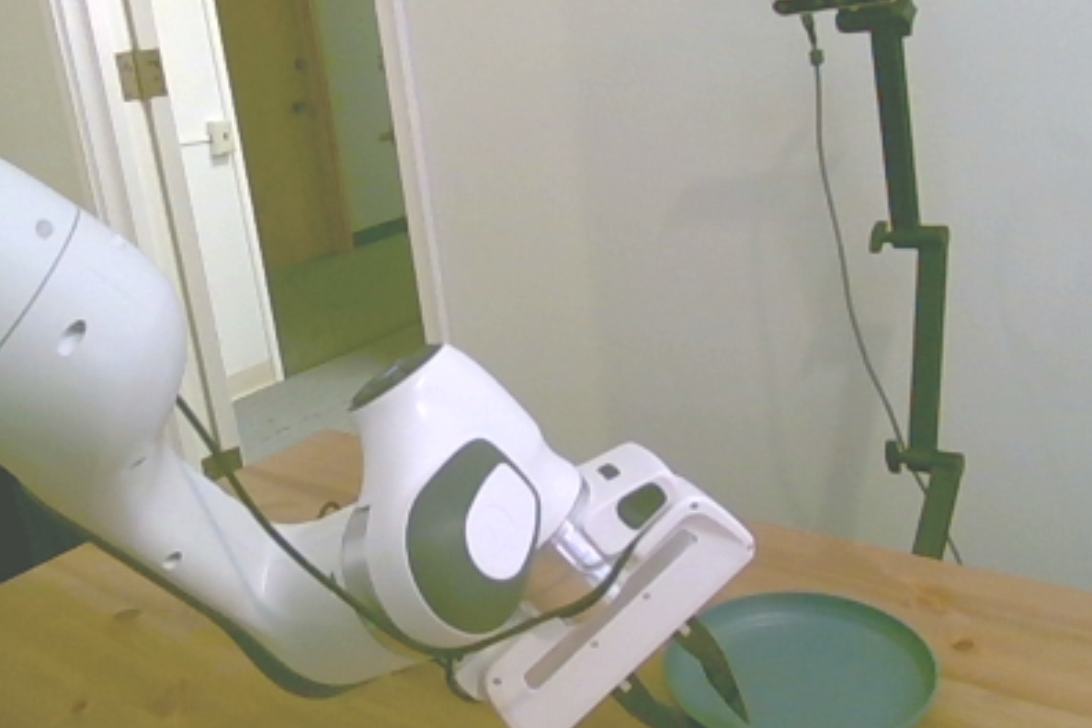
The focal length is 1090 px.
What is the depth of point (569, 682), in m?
0.686
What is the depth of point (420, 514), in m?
0.555
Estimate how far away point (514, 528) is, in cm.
58.0
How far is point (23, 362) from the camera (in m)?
0.433
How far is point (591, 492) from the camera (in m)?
0.664
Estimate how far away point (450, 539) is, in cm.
54.8
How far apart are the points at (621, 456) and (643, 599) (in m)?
0.090
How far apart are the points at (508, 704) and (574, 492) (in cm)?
14.4
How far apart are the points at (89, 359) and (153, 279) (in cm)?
5.1
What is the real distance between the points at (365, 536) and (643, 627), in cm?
22.1
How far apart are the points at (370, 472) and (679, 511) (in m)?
0.202
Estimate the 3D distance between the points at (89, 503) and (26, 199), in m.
0.148
